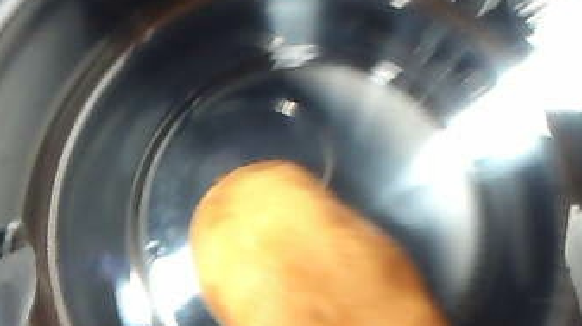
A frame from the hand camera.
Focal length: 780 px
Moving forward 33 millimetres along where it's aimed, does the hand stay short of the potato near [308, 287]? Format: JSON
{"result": true}
